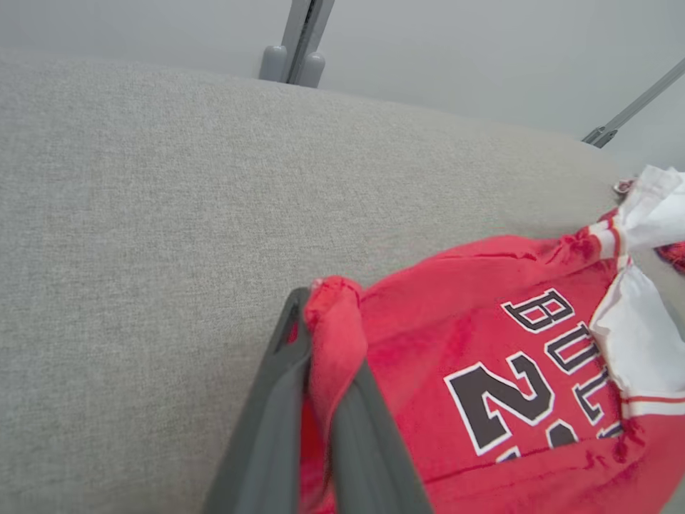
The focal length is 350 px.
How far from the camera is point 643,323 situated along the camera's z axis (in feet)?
0.98

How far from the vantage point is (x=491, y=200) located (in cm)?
33.9

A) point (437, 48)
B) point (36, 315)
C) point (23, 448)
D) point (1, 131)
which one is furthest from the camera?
point (437, 48)

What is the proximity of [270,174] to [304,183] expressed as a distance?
25mm

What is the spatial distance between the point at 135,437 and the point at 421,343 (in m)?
0.15

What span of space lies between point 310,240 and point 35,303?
0.14 m

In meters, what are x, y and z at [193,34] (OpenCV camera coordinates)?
(-0.231, -0.344, 0.518)

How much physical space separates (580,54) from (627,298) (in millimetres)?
761

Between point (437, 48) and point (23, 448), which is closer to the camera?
point (23, 448)

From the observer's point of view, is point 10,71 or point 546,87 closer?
point 10,71

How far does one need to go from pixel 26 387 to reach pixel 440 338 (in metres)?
0.20

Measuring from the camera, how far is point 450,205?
0.994 feet

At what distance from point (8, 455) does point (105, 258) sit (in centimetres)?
8.8

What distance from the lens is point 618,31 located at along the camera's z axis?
2.516 ft

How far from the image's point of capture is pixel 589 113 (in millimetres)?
1025

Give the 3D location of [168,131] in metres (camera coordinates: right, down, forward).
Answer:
(-0.118, -0.085, 0.230)

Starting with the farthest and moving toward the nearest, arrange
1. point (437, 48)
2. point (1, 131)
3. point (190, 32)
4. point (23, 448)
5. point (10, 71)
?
point (437, 48)
point (190, 32)
point (10, 71)
point (1, 131)
point (23, 448)

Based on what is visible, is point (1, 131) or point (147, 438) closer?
point (147, 438)

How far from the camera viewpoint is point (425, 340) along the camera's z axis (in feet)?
0.68

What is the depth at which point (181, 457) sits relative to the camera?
0.14 metres

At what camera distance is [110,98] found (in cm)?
23.1

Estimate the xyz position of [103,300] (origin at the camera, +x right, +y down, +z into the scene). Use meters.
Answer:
(-0.112, 0.021, 0.158)

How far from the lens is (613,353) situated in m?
0.26
